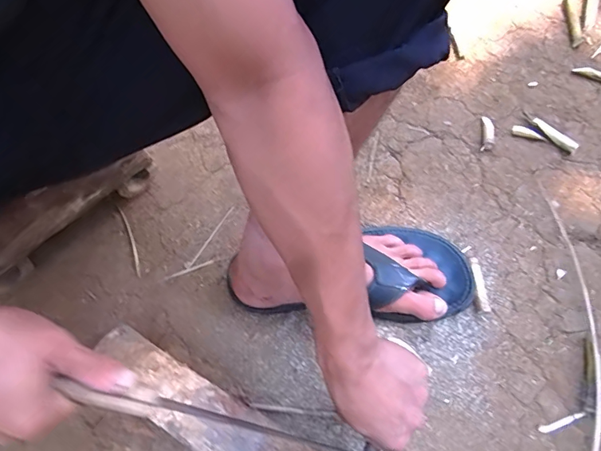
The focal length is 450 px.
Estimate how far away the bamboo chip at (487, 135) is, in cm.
60.8
